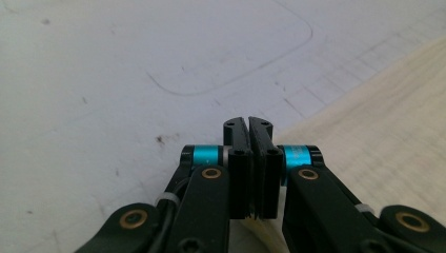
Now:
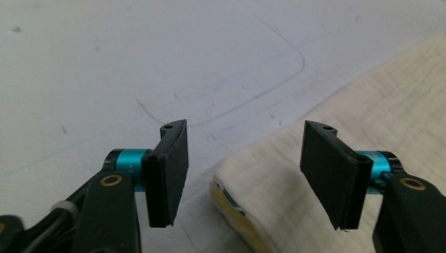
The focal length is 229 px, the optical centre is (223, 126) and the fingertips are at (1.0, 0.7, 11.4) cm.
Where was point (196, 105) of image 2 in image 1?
[202, 76]
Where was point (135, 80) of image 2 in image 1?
[146, 57]
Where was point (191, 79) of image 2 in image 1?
[198, 53]
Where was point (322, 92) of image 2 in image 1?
[330, 59]
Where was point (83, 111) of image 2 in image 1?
[100, 84]
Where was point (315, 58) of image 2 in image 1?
[324, 28]
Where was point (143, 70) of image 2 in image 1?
[153, 47]
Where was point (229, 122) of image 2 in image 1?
[234, 89]
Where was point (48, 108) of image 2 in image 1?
[71, 83]
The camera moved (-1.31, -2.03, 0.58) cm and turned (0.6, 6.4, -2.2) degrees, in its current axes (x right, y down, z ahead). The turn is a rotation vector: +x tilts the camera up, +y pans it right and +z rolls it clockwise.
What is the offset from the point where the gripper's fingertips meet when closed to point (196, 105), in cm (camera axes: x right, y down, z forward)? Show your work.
In image 1: (202, 76)
Lens distortion: small
With the camera's turn undone = (202, 76) rotated by (-0.6, -6.4, 2.2) degrees = (178, 76)
Shift in y = 76 − 105 = -29 px
Pixels from centre = 76 − 126 = -50 px
Depth = (focal length × move down − pixels from centre × move ahead) / shift = (229 × (-2.03) − (-50) × 0.58) / (-29) = (-464.87 − (-29)) / (-29) = -435.87 / (-29) = 15.0 cm
Right of the camera = (x − centre x) × depth / focal length = (196 − 223) × 15.0 / 229 = -1.8 cm
Down from the camera = (y − centre y) × depth / focal length = (105 − 126) × 15.0 / 229 = -1.4 cm
Offset = (right, down, depth) − fingertips = (-1.8, -1.4, 15.0) − (1.0, 0.7, 11.4) = (-2.8, -2.1, 3.6) cm
Would closing now pinch that exact spot? no
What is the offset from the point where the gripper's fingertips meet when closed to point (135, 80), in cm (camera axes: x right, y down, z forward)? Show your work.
In image 1: (146, 57)
Lens distortion: small
With the camera's turn undone = (146, 57) rotated by (-0.6, -6.4, 2.2) degrees = (119, 53)
Shift in y = 53 − 80 = -27 px
Pixels from centre = 53 − 126 = -73 px
Depth = (focal length × move down − pixels from centre × move ahead) / shift = (229 × (-2.03) − (-73) × 0.58) / (-27) = (-464.87 − (-42.34)) / (-27) = -422.53 / (-27) = 15.6 cm
Right of the camera = (x − centre x) × depth / focal length = (135 − 223) × 15.6 / 229 = -6.0 cm
Down from the camera = (y − centre y) × depth / focal length = (80 − 126) × 15.6 / 229 = -3.1 cm
Offset = (right, down, depth) − fingertips = (-6.0, -3.1, 15.6) − (1.0, 0.7, 11.4) = (-7.0, -3.8, 4.2) cm
Would closing now pinch that exact spot? no
